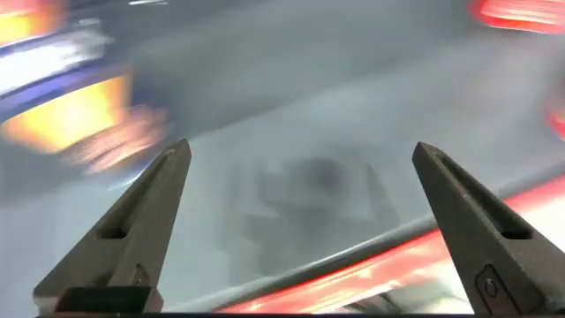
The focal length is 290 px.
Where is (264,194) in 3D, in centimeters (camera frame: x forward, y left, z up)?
(22.7, 1.4, -2.4)

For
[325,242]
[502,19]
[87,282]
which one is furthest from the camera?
[502,19]

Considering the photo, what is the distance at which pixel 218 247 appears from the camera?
0.698ft

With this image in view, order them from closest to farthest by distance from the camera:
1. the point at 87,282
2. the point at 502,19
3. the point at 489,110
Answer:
1. the point at 87,282
2. the point at 489,110
3. the point at 502,19

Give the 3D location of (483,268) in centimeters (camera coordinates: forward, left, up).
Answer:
(8.1, -5.6, -2.9)

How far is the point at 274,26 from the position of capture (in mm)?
314

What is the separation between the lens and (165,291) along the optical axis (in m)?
0.203

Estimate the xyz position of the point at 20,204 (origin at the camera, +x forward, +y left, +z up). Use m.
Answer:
(0.257, 0.234, -0.036)

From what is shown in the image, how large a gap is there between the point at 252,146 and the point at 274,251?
91mm

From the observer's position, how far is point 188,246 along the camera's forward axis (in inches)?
8.54

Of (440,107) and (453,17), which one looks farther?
(453,17)

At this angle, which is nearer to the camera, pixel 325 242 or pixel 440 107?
pixel 325 242

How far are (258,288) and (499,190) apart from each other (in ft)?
0.600

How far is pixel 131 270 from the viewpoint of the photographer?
2.91 inches

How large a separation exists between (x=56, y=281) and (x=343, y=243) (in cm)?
16.9

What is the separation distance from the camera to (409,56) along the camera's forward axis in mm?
270

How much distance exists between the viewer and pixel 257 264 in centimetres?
20.3

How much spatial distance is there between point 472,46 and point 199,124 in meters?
0.262

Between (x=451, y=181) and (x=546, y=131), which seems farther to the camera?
(x=546, y=131)

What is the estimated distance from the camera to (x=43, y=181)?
0.869 feet

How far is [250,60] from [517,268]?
0.907ft

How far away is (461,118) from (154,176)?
23.6 cm

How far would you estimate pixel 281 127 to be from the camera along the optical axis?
25.4 cm
